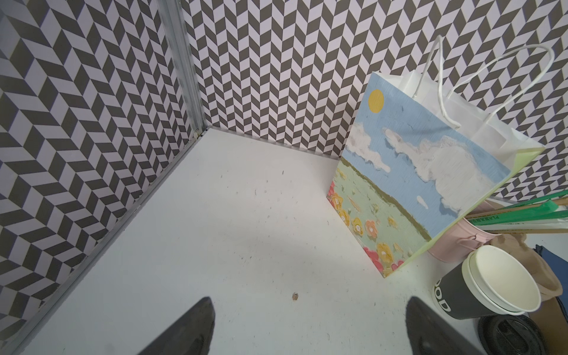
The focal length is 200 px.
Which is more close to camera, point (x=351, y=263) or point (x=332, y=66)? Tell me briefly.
Of point (x=351, y=263) and point (x=332, y=66), nearest the camera position is point (x=351, y=263).
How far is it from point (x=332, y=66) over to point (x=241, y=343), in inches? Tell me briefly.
Point (x=332, y=66) and point (x=241, y=343) sit about 21.1 inches from each other.
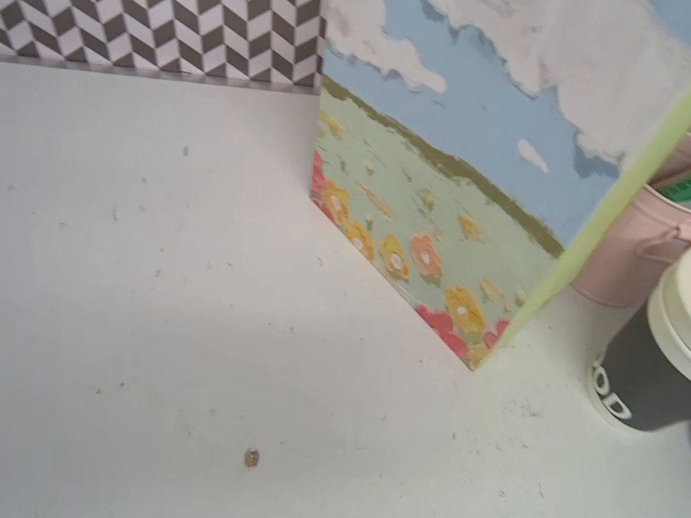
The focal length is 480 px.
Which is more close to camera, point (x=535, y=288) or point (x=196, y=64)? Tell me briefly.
Of point (x=535, y=288) and point (x=196, y=64), nearest the camera position is point (x=535, y=288).
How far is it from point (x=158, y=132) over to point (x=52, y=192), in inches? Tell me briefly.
Point (x=158, y=132) and point (x=52, y=192) sit about 4.5 inches from each other.
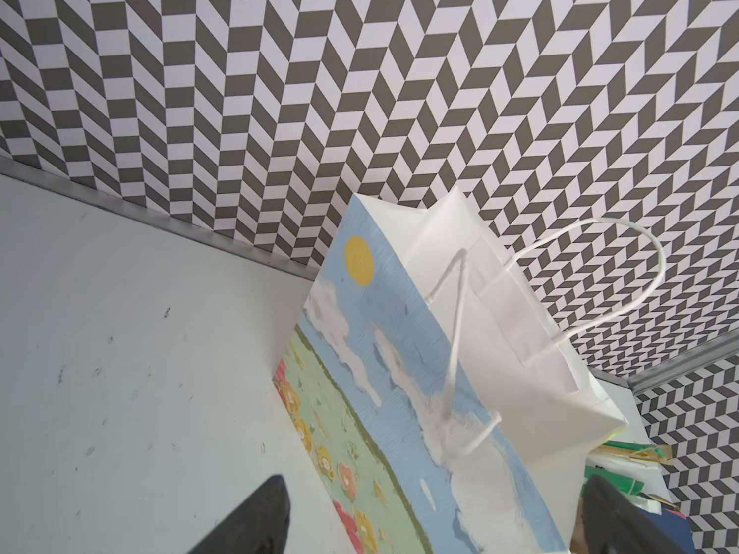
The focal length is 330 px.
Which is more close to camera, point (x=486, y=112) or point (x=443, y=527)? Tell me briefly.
Of point (x=486, y=112) and point (x=443, y=527), nearest the camera position is point (x=443, y=527).
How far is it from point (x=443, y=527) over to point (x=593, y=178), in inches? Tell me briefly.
Point (x=443, y=527) and point (x=593, y=178) sit about 15.6 inches from each other.
